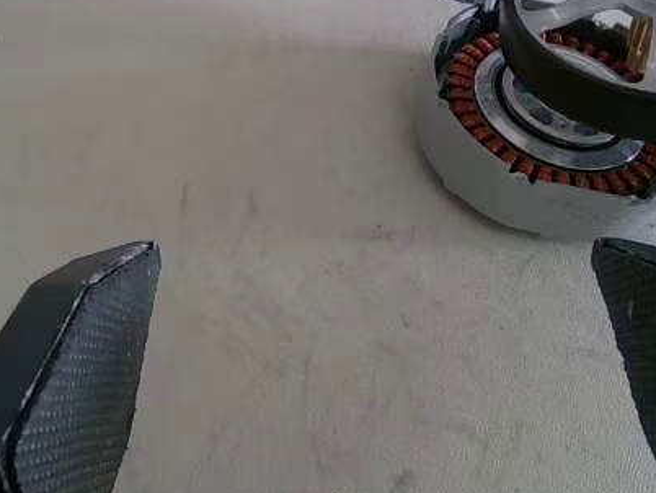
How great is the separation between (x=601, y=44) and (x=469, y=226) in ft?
0.215

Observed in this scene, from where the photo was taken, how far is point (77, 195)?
7.56 inches

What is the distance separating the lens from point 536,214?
7.74 inches

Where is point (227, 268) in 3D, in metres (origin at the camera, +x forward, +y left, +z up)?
(0.186, 0.029, -0.006)

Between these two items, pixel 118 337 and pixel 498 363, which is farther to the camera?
pixel 498 363

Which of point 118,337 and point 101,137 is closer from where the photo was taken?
point 118,337

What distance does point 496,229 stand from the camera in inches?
8.11

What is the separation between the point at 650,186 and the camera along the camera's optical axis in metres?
0.194

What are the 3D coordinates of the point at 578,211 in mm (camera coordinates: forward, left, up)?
(193, -74, 11)

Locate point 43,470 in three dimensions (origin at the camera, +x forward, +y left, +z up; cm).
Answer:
(6.3, 2.8, -2.2)

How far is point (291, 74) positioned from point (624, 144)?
11.4cm

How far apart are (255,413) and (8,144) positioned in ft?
0.381

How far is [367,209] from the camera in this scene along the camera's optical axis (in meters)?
0.204

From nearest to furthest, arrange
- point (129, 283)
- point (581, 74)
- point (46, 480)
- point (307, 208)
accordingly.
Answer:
point (46, 480) < point (129, 283) < point (581, 74) < point (307, 208)

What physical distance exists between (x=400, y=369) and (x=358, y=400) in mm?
15

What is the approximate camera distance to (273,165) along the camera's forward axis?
20.8 centimetres

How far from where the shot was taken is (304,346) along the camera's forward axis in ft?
0.578

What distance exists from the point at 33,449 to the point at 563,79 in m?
0.149

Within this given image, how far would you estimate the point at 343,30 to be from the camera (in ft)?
0.811

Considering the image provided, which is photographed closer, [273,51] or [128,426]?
[128,426]

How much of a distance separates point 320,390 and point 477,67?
0.391 feet

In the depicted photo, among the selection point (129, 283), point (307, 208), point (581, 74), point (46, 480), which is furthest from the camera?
point (307, 208)

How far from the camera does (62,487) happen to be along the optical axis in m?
0.067
